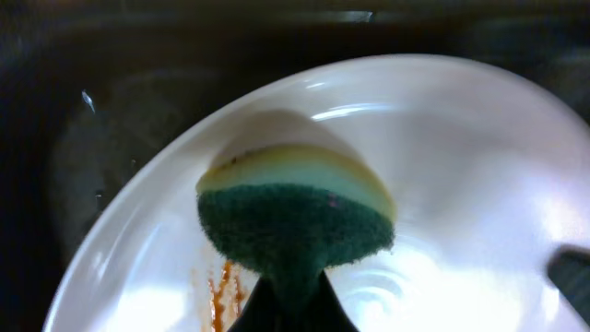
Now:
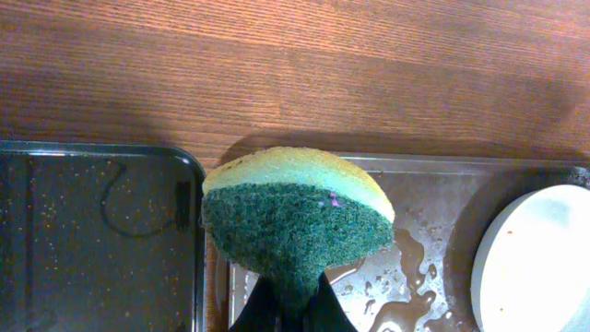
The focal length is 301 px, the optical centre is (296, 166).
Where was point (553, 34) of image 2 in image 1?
out of view
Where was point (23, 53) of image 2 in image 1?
out of view
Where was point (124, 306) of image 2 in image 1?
out of view
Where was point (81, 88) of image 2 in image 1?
out of view
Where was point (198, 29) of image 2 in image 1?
out of view
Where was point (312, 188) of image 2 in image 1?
moved
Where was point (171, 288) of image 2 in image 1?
out of view
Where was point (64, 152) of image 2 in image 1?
out of view
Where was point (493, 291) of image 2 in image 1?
out of view
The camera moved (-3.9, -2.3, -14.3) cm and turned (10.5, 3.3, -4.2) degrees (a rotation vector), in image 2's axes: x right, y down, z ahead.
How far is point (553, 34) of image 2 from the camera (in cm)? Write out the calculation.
Same point in image 1: out of view, so can't triangulate
Depth by eye ≈ 30.0 cm
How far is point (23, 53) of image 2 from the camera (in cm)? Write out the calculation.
Same point in image 1: out of view, so can't triangulate
Depth by eye ≈ 18.6 cm
